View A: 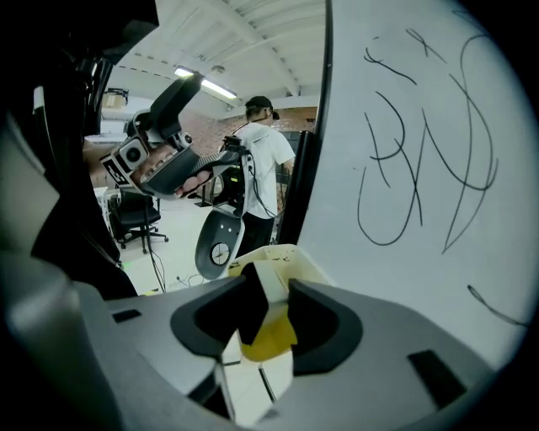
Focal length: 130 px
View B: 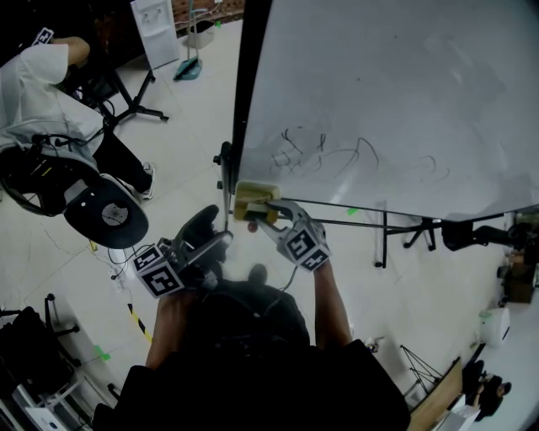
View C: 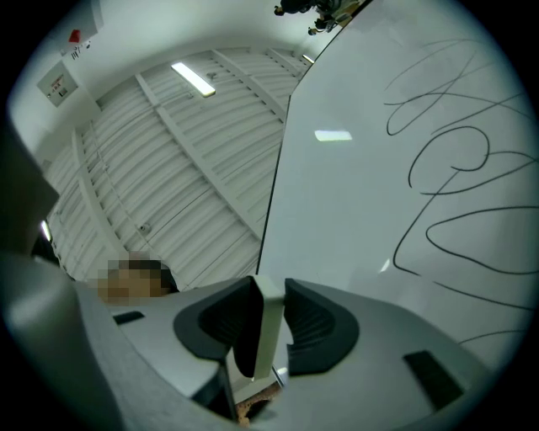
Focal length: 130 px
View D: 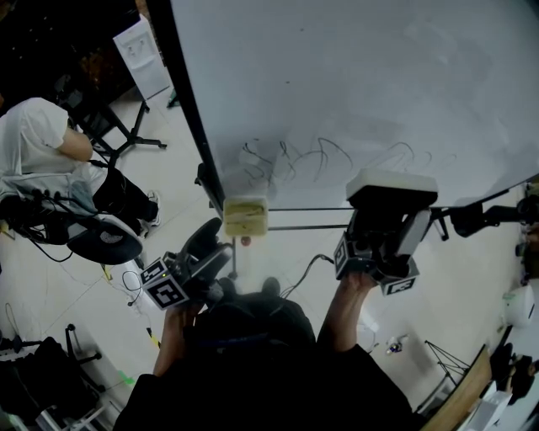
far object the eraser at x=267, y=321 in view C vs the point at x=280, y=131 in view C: point at x=280, y=131 in view C
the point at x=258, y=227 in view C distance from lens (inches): 62.6
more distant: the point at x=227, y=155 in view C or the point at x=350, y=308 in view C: point at x=227, y=155 in view C
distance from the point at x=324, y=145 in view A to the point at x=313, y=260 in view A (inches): 6.0
